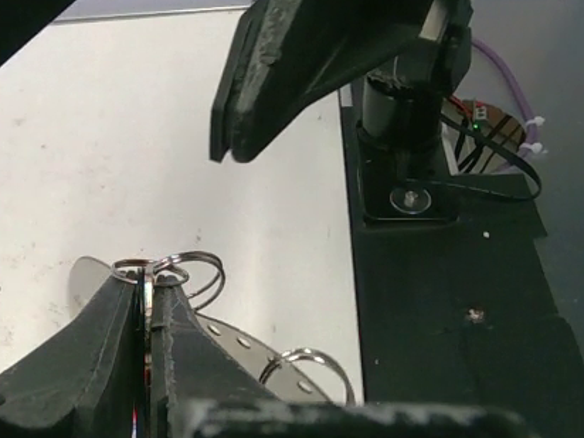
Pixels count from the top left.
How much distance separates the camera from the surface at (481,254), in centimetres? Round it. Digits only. 48
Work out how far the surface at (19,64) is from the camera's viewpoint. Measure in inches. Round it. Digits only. 26
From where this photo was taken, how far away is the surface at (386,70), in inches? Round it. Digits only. 18
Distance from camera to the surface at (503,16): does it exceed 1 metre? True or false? False
